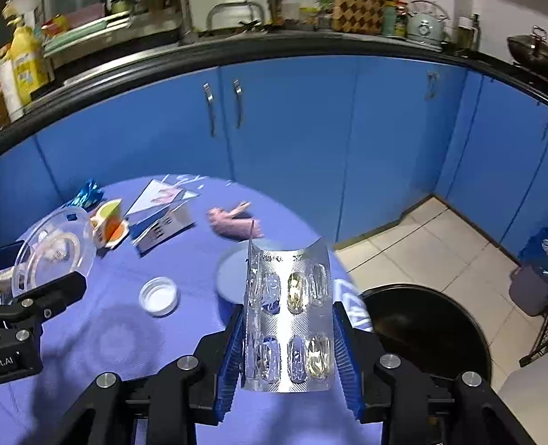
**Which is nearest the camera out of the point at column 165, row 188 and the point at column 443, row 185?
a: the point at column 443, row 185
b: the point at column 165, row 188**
b: the point at column 165, row 188

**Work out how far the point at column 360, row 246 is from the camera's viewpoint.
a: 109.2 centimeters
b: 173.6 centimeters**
a: 109.2 centimeters

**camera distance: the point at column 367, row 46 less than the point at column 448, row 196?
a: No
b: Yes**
b: Yes

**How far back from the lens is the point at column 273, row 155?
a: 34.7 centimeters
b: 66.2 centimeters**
b: 66.2 centimeters

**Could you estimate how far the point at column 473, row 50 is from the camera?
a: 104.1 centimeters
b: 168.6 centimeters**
a: 104.1 centimeters

